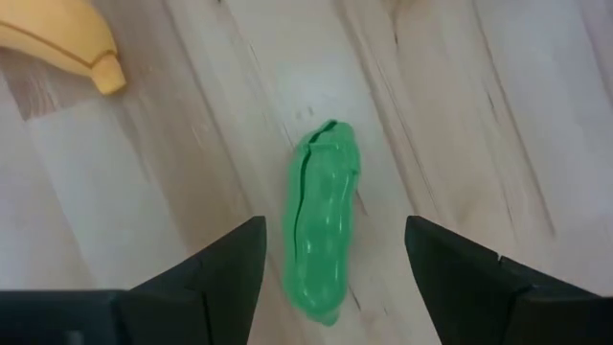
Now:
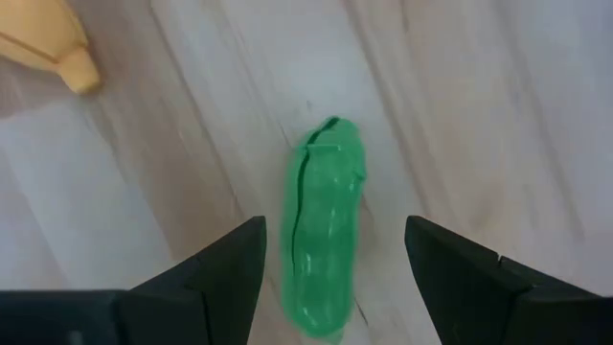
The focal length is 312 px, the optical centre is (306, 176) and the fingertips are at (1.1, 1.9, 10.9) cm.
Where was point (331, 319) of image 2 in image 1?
[328, 300]
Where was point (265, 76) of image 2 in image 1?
[272, 82]
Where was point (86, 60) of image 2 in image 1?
[115, 66]
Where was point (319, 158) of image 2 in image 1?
[319, 155]
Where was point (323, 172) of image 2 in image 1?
[322, 167]
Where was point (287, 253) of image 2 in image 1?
[290, 240]
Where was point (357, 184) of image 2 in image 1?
[352, 178]
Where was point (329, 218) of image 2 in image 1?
[327, 208]
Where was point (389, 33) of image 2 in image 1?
[381, 45]
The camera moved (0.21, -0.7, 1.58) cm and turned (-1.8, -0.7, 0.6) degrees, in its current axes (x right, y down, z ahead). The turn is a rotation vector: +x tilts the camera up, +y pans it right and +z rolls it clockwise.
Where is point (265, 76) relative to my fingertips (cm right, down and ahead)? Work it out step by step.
In image 1: (272, 82)
Lens distortion: small
Without the rotation = (272, 82) rotated by (1.8, 0.7, -0.6) degrees = (274, 72)
Shift in x = 274 - 265 = 9 px, too small to triangulate
Estimated depth ~ 13.5 cm
Right of the camera = (x - centre x) * depth / focal length = (265 - 306) * 13.5 / 312 = -1.8 cm
Down from the camera = (y - centre y) * depth / focal length = (76 - 176) * 13.5 / 312 = -4.3 cm
From the fingertips = (right, down, depth) - fingertips = (-1.8, -4.3, 13.5) - (1.1, 1.9, 10.9) = (-2.9, -6.2, 2.6) cm
Between the fingers? no
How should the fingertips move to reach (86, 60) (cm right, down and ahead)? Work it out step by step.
In image 1: (115, 66)
Lens distortion: small
Without the rotation = (115, 66) rotated by (1.8, 0.7, -0.6) degrees = (117, 58)
Shift in x = 117 - 86 = 31 px
Pixels from centre = 117 - 306 = -189 px
Depth = (focal length * move right - pixels from centre * move ahead) / shift = (312 * 0.21 - (-189) * 1.58) / 31 = (65.52 - (-298.62)) / 31 = 364.14 / 31 = 11.7 cm
Right of the camera ~ -8.4 cm
Down from the camera ~ -4.4 cm
From the fingertips = (right, down, depth) - fingertips = (-8.4, -4.4, 11.7) - (1.1, 1.9, 10.9) = (-9.5, -6.3, 0.8) cm
Between the fingers? no
